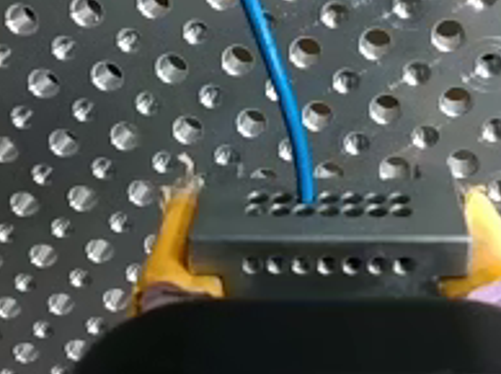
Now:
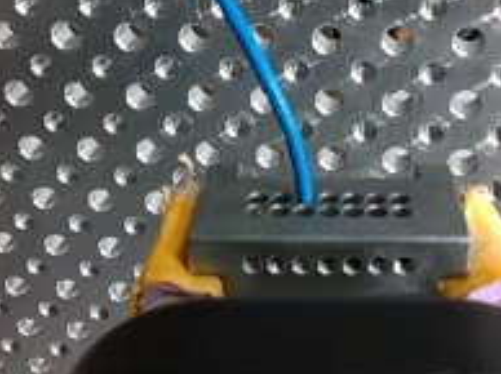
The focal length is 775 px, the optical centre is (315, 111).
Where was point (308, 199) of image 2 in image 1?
on the gripper
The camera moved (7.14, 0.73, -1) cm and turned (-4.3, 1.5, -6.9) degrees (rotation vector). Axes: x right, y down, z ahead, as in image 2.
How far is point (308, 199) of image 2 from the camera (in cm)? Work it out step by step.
In image 1: it moves with the camera, so can't triangulate
Estimated depth ≈ 12.1 cm
